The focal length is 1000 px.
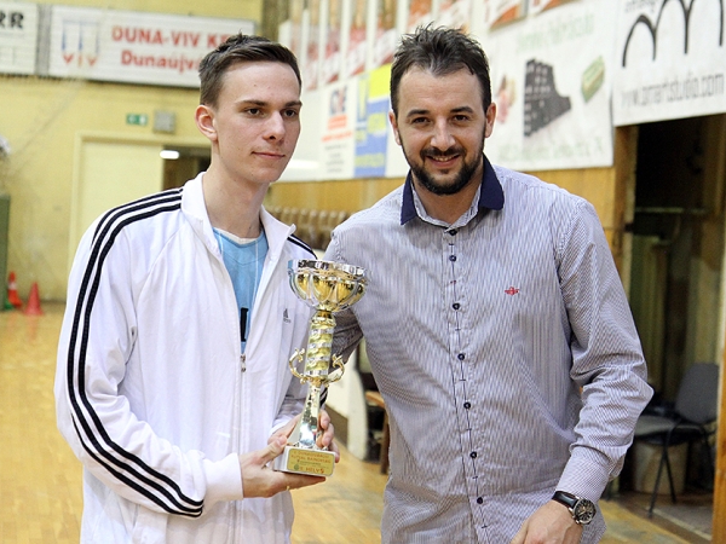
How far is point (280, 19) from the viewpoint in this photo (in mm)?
16465

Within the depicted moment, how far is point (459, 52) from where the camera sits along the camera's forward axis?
7.14ft

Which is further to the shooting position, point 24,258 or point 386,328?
point 24,258

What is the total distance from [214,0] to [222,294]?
1519 cm

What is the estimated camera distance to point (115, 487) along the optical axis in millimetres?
2037

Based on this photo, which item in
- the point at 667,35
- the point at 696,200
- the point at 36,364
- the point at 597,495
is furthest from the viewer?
the point at 36,364

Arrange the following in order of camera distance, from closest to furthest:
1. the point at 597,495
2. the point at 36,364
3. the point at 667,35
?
the point at 597,495
the point at 667,35
the point at 36,364

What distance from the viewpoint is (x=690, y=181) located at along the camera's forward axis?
8.51m

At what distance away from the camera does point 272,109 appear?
218 cm

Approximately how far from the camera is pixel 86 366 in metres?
2.00

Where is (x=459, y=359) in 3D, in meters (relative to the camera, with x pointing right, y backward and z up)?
(0.21, -2.20, -0.19)

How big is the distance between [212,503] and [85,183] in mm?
14775

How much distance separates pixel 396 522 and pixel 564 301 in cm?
65

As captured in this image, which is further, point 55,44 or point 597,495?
point 55,44

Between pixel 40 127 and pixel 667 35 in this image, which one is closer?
pixel 667 35

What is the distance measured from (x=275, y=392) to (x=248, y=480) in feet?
0.71

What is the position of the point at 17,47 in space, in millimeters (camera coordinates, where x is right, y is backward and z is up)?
(-5312, -15544, 3452)

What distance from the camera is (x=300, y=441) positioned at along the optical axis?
6.69ft

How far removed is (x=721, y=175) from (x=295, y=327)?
264 inches

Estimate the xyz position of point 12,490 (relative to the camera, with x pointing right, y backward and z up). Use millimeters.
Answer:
(-2165, -6247, -1350)

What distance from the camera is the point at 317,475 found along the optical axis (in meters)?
2.04

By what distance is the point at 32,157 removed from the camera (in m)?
15.8

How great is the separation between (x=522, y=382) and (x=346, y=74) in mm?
10737
